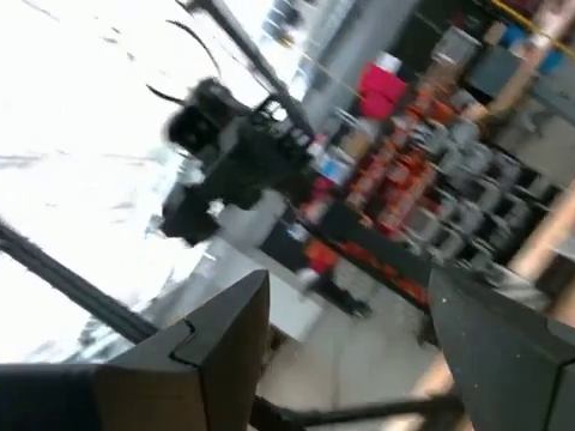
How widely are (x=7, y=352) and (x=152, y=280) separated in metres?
1.67

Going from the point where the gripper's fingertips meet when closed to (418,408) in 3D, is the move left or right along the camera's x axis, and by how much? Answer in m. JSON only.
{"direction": "right", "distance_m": 0.197}

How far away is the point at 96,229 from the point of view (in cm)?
402.7

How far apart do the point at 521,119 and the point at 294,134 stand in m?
3.71

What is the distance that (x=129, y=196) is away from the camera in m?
4.23

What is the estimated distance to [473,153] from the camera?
2037 mm

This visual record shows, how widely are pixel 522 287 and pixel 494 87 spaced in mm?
1715

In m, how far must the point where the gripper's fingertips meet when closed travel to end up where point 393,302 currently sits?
2.75

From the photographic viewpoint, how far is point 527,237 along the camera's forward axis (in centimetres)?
200.1

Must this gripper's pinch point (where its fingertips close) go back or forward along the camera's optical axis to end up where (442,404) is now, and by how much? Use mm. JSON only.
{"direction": "forward", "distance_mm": 498}

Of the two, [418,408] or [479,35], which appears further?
[479,35]

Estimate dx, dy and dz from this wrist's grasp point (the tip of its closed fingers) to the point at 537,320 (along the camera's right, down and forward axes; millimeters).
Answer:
(29, 0, -39)

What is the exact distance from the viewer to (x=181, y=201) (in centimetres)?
34.7

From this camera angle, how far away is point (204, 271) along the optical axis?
4.93 m

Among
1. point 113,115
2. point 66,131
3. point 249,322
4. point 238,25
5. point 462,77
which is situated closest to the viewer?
point 249,322

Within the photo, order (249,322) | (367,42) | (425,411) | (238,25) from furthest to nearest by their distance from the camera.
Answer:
(367,42) > (238,25) > (425,411) > (249,322)

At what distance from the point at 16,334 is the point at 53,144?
1.81 meters

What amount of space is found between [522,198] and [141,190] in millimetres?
3693

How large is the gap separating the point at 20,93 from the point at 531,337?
311.5 centimetres

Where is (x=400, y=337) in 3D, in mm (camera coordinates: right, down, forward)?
(964, 1033, 3222)

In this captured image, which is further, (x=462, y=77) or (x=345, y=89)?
(x=345, y=89)

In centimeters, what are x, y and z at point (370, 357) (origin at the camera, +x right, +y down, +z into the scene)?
(78.1, 132.7, 356.1)

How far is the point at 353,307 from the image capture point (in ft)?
14.23

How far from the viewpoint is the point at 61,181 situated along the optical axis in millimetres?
3275

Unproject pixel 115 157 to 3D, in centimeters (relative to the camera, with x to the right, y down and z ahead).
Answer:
(-159.1, -53.9, 369.0)

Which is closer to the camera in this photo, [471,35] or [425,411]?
[425,411]

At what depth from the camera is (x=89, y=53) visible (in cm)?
277.9
